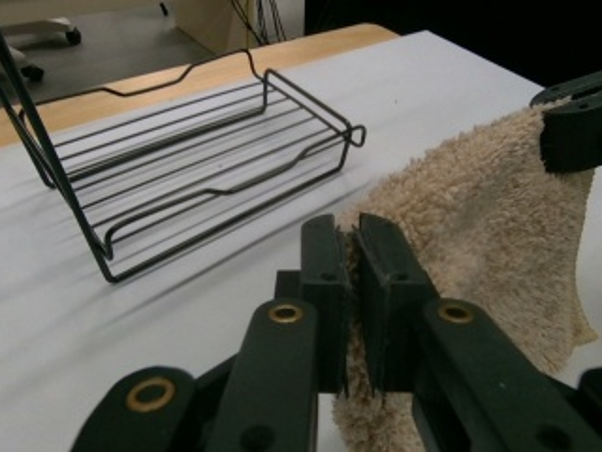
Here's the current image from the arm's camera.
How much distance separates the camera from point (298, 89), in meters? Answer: 0.388 m.
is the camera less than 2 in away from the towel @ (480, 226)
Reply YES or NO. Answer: NO.
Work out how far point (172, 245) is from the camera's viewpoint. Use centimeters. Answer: 27.1 cm.
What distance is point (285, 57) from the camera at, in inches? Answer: 20.7 in.
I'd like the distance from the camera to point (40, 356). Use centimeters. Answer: 21.2 cm.
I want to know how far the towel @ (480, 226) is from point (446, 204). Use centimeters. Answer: 2.6 cm.
